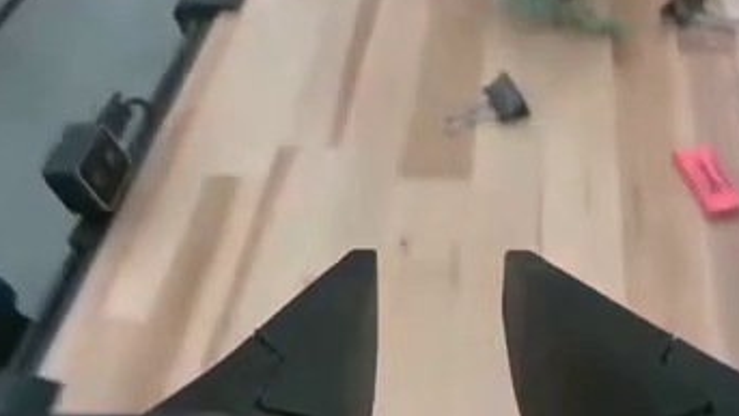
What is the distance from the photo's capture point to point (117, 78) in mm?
2011

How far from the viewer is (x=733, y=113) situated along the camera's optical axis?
427 millimetres

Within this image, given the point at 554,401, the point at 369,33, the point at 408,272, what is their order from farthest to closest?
the point at 369,33 → the point at 408,272 → the point at 554,401

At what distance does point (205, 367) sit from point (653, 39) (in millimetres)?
363

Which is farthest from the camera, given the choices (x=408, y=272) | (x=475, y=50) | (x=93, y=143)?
(x=475, y=50)

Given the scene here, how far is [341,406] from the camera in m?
0.071

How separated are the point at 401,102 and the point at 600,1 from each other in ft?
0.570

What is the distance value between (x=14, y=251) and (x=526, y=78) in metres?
1.521

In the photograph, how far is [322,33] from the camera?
0.553 meters

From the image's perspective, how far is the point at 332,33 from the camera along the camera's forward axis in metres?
0.551

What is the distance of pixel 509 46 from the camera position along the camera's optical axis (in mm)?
503

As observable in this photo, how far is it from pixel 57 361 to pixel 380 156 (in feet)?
0.751

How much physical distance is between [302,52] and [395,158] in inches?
5.56

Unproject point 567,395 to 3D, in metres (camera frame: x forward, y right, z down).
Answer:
(0.081, 0.022, 0.021)

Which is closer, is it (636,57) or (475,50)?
(636,57)

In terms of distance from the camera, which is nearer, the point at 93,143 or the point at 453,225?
the point at 453,225

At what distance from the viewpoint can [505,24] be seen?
51.8 cm

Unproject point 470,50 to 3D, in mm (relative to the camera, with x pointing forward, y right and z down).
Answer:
(508, 75, -116)

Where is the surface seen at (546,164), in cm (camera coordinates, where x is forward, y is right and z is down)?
(43.0, 10.9, -2.7)

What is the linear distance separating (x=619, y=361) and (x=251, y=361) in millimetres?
36

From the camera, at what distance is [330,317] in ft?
0.265

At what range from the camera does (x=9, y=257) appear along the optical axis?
1648 mm

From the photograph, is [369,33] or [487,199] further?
[369,33]
